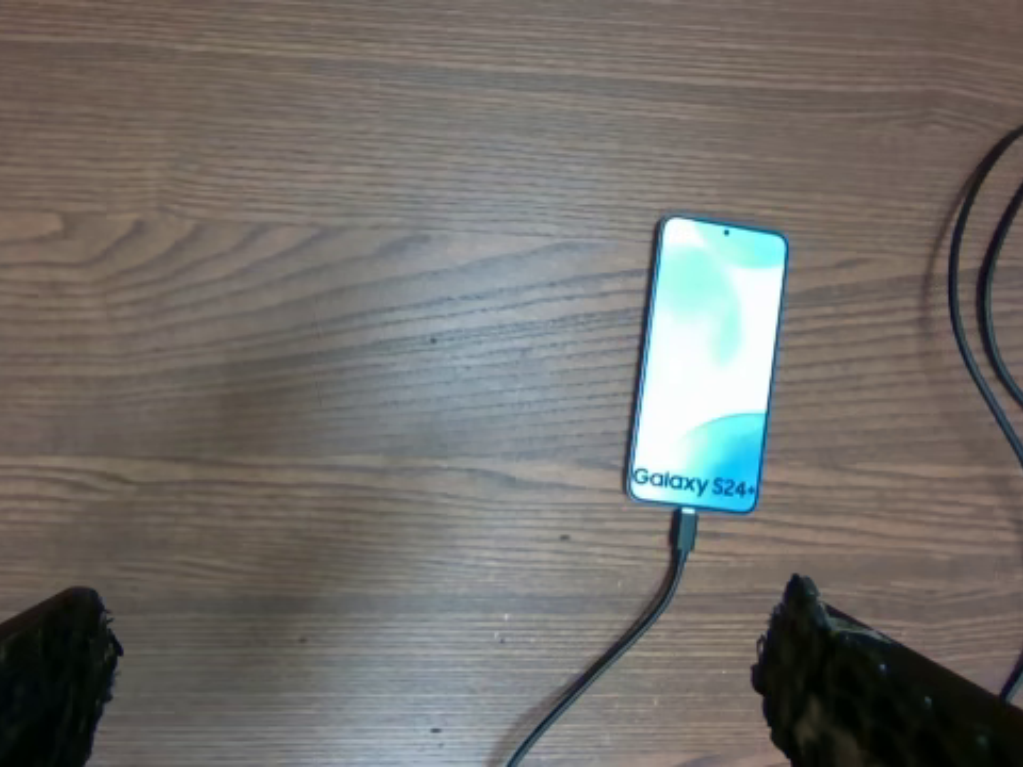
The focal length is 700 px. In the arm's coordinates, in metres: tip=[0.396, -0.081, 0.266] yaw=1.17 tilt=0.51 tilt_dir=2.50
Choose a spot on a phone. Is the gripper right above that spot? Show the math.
Phone: pixel (700, 414)
Spot straight below the gripper: (378, 467)
Gap right in the image ~ 0.175 m
Gap up in the image ~ 0.031 m
Image right, in the arm's axes = (cos(yaw), sin(yaw)) = (cos(1.17), sin(1.17)) = (0.390, 0.921)
Image up, in the arm's axes = (-sin(yaw), cos(yaw)) = (-0.921, 0.390)
Move = gap right * image right + gap up * image up = 0.175 * (0.390, 0.921) + 0.031 * (-0.921, 0.390) = (0.040, 0.173) m
Goal = tip + move = (0.396, -0.081) + (0.040, 0.173) = (0.436, 0.092) m
Length of the move = sqrt(0.040**2 + 0.173**2) = 0.178 m
Lined up (within 0.02 m)? 0.178 >= 0.02, so no
